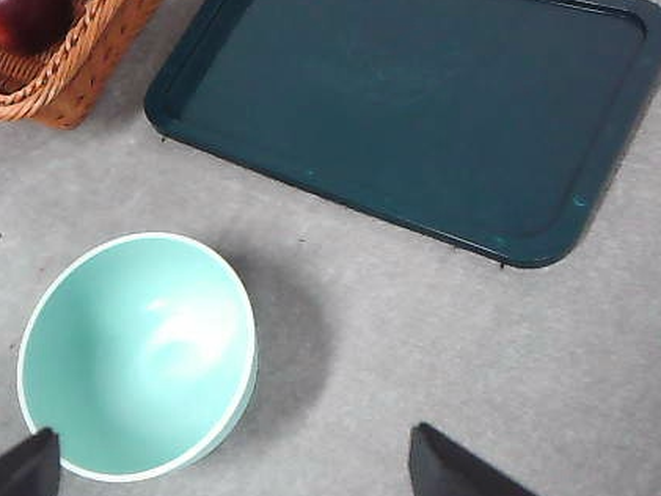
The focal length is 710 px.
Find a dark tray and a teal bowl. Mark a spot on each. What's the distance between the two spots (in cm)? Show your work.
Dark tray: pixel (457, 101), depth ≈ 38.7 cm
Teal bowl: pixel (138, 342), depth ≈ 39.4 cm
Offset in the image plane ≈ 22.0 cm
Depth offset = 39.4 - 38.7 = 0.7 cm
Straight-line distance = sqrt(offset in the image plane^2 + depth offset^2) = sqrt(22.0^2 + 0.7^2) = 22.0 cm
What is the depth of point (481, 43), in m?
0.397
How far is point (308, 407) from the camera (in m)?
0.353
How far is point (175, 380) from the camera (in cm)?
38.0
